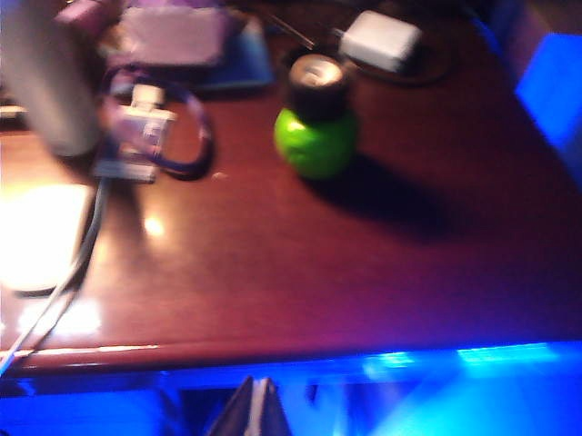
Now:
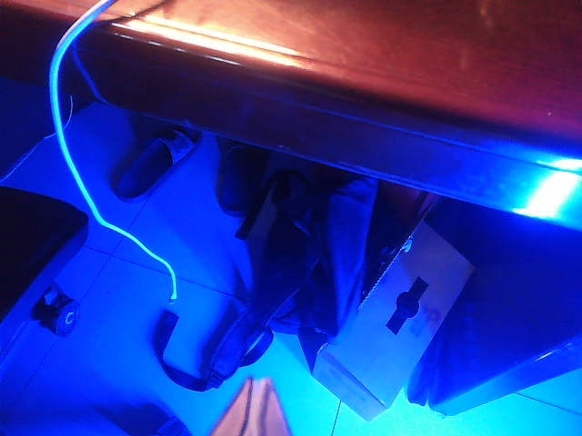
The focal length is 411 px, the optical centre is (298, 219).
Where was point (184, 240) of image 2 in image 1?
hidden
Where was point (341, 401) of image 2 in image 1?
out of view
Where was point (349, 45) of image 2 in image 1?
[197, 321]
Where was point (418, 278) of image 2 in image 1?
hidden
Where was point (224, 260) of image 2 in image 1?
hidden
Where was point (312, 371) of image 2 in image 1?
out of view
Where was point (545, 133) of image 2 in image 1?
[326, 350]
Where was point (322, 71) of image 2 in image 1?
[184, 350]
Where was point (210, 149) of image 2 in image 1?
hidden
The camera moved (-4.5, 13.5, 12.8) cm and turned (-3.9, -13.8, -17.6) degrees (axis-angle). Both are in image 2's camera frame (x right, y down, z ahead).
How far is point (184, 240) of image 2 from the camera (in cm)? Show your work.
Match in image 1: hidden, so can't triangulate
Estimated depth ≈ 102.5 cm
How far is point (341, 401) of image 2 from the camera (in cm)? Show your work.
Match in image 1: out of view, so can't triangulate
Estimated depth ≈ 85.3 cm
